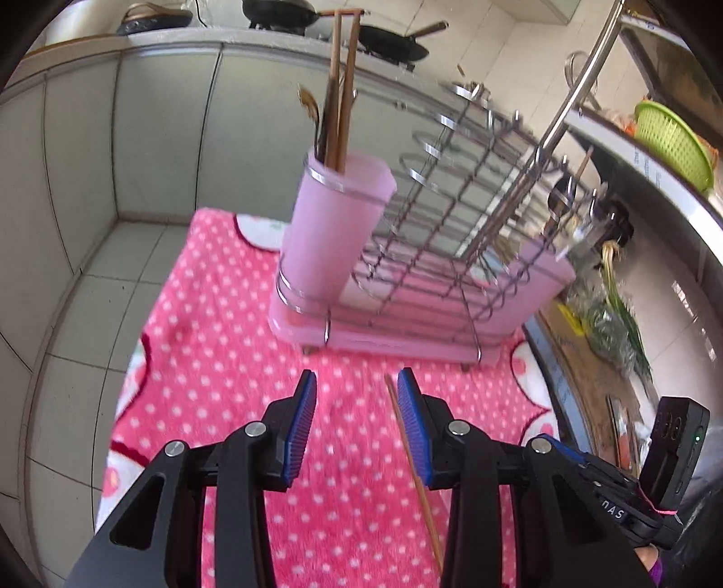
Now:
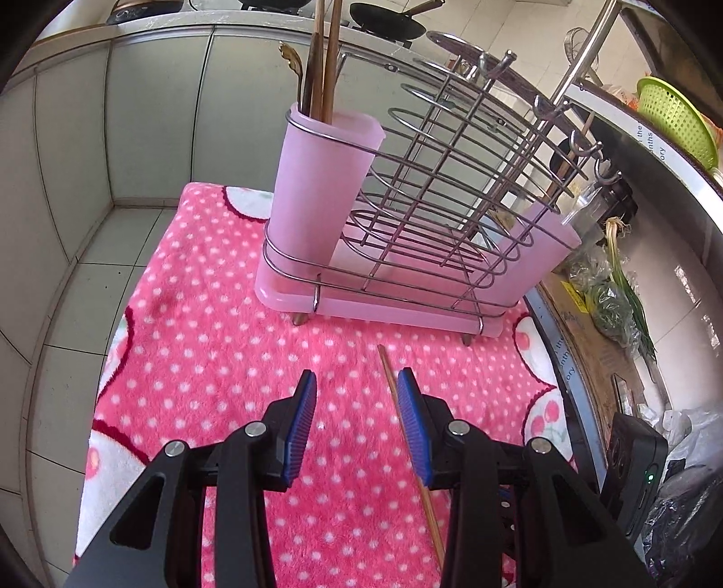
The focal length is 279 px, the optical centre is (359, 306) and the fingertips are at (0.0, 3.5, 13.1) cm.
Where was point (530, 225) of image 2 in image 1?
[526, 266]
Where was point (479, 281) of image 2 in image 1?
[478, 314]
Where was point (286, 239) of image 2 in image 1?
[300, 278]
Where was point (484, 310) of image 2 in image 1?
[482, 339]
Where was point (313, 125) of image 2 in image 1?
[329, 175]
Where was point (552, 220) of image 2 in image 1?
[548, 259]
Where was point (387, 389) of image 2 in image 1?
[392, 416]
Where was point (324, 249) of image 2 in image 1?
[335, 289]
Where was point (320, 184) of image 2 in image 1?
[335, 231]
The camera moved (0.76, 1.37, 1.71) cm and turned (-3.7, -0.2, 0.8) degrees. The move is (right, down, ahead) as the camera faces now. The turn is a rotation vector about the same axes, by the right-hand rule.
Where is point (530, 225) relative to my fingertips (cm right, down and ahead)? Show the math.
Same point in image 1: (526, 266)
Lens distortion: too large to triangulate
Depth ~ 19.1 cm
Right of the camera ~ 14.0 cm
Down from the camera ~ -6.6 cm
From the fingertips = (right, down, depth) - fingertips = (14.0, -6.6, 19.1) - (0.0, 3.5, 13.1) = (14.0, -10.1, 6.0) cm
Between the fingers? no
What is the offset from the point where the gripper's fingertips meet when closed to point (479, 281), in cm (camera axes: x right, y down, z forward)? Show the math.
Same point in image 1: (478, 314)
Lens distortion: too large to triangulate
Depth ~ 23.7 cm
Right of the camera ~ 10.9 cm
Down from the camera ~ -2.3 cm
From the fingertips = (right, down, depth) - fingertips = (10.9, -2.3, 23.7) - (0.0, 3.5, 13.1) = (10.9, -5.8, 10.6) cm
Between the fingers? no
